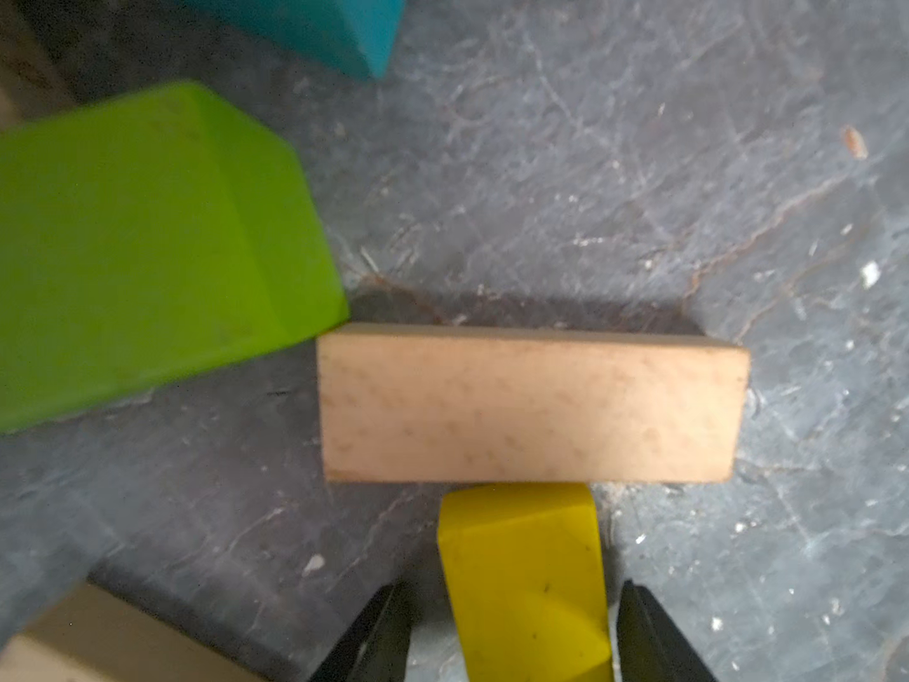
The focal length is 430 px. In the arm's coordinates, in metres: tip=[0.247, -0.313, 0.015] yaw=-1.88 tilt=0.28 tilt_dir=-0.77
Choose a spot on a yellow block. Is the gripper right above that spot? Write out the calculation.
Yellow block: pixel (528, 627)
Where the gripper would land: (510, 611)
Offset right in the image ≈ 0.001 m
Offset up in the image ≈ 0.009 m, after correcting for the viewing angle (in raw pixels, the point is below the landing spot)
Image right, in the arm's axes = (cos(yaw), sin(yaw)) = (cos(-1.88), sin(-1.88)) = (-0.304, -0.953)
Image up, in the arm's axes = (-sin(yaw), cos(yaw)) = (0.953, -0.304)
Move = offset right × image right + offset up × image up = 0.001 × (-0.304, -0.953) + 0.009 × (0.953, -0.304) = (0.008, -0.004) m
Goal = tip + move = (0.247, -0.313) + (0.008, -0.004) = (0.255, -0.317) m
Length of the move = √(0.008² + (-0.004)²) = 0.009 m
Lined up (within 0.02 m)? 0.009 < 0.02, so yes
